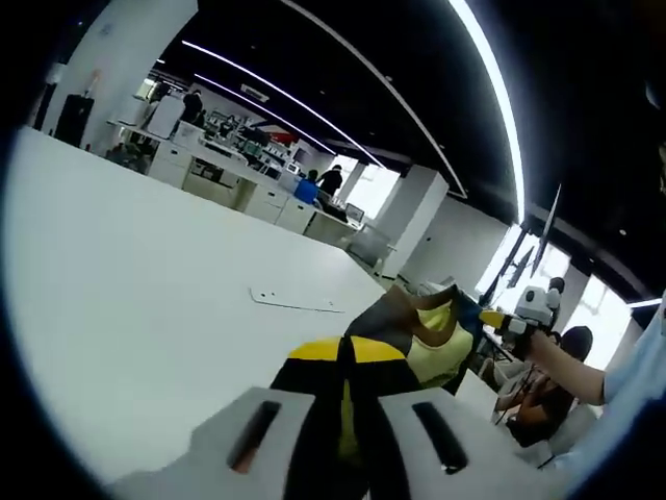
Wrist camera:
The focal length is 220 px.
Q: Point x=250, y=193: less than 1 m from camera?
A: No.
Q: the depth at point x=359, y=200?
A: 5.56 m.
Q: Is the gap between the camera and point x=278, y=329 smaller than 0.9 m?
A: Yes.
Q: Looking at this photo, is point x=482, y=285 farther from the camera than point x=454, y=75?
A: Yes.
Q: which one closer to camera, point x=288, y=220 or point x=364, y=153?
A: Point x=288, y=220.
